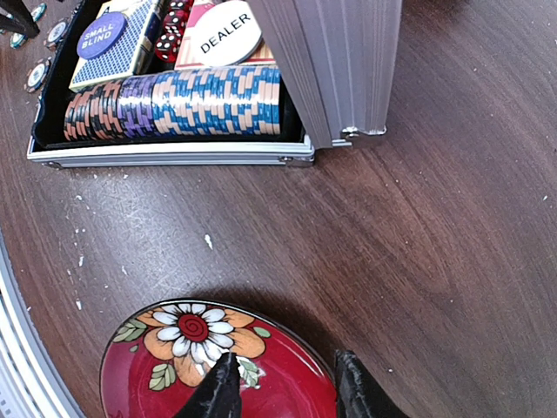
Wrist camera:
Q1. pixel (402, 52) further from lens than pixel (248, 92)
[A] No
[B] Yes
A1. [B] Yes

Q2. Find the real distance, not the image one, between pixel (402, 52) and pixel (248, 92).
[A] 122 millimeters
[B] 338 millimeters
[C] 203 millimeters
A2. [A] 122 millimeters

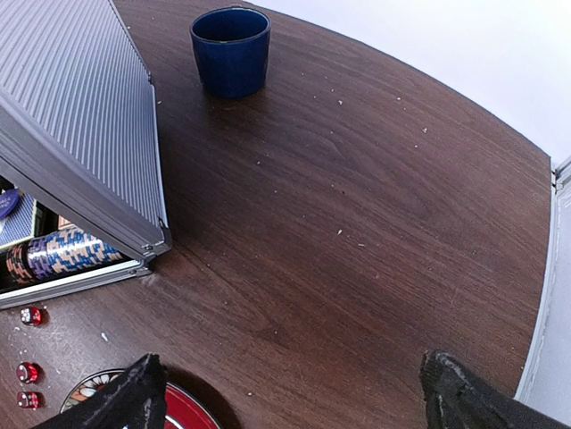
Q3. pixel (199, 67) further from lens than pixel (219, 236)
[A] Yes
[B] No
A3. [A] Yes

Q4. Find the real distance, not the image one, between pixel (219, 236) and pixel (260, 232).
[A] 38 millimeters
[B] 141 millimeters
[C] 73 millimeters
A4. [A] 38 millimeters

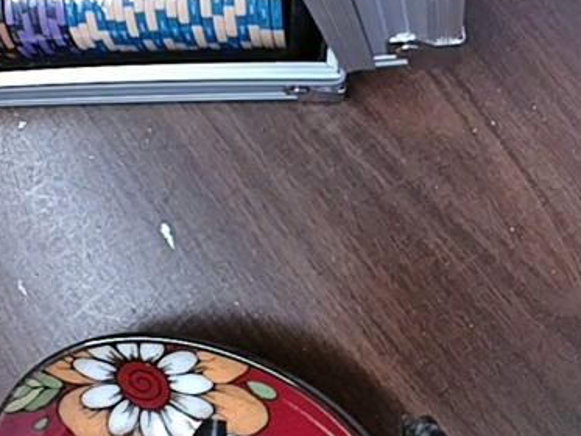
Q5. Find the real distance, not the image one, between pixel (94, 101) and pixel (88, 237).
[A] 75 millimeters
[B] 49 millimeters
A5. [B] 49 millimeters

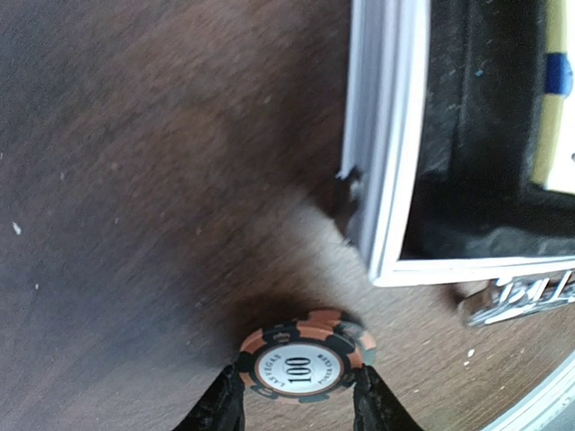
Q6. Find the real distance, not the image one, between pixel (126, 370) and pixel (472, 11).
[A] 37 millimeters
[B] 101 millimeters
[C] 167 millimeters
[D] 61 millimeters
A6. [C] 167 millimeters

